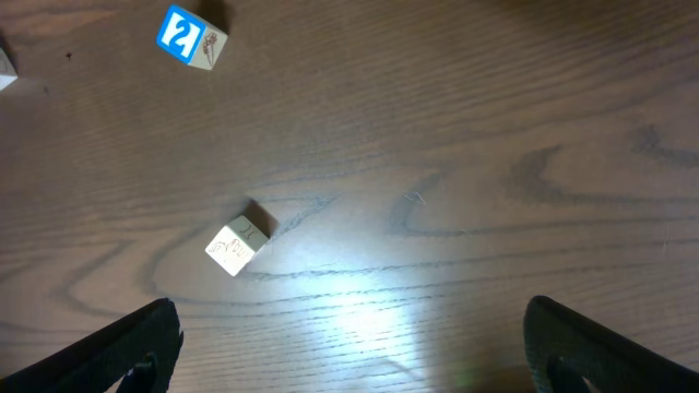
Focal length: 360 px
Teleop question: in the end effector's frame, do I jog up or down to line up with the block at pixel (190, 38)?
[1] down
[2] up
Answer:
[2] up
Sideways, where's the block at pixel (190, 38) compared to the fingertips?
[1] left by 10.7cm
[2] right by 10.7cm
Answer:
[1] left by 10.7cm
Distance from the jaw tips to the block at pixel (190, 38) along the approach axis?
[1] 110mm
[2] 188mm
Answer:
[2] 188mm
